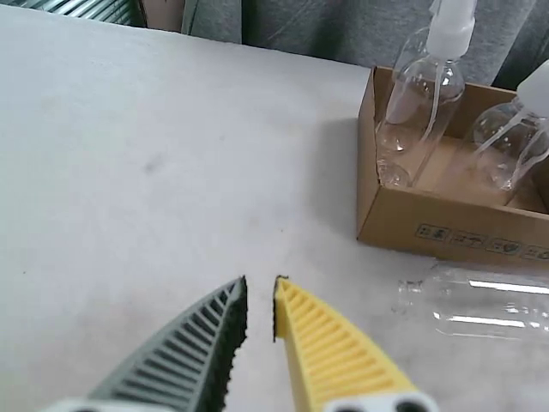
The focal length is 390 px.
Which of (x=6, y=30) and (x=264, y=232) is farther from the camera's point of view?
(x=6, y=30)

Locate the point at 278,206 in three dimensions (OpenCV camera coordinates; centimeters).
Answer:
(0.2, 0.0, 26.9)

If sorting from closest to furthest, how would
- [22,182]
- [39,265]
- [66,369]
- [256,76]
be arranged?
[66,369] → [39,265] → [22,182] → [256,76]

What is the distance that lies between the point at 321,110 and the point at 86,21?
0.275 metres

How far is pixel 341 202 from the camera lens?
27.8cm

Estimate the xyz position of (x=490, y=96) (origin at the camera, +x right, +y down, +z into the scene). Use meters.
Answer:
(0.180, -0.093, 0.327)

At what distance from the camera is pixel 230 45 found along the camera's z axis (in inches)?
16.67

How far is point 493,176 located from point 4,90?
1.218ft

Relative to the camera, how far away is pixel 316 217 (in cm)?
26.6

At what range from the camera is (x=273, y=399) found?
0.184 metres

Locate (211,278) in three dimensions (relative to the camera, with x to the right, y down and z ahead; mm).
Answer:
(-37, 41, 224)

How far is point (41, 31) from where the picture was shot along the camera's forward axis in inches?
15.48

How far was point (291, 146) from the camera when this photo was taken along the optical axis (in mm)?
318

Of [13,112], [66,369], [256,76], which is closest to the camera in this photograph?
[66,369]

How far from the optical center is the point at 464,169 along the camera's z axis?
0.230 m

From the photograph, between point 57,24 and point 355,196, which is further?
point 57,24

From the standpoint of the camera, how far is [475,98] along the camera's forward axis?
0.329m

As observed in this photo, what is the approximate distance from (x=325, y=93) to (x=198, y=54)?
0.139 metres

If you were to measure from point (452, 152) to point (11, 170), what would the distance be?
0.341m

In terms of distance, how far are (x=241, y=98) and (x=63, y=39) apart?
0.637 feet

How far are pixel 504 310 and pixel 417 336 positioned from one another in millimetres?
63

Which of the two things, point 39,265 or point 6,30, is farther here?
point 6,30

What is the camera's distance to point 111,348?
191 mm
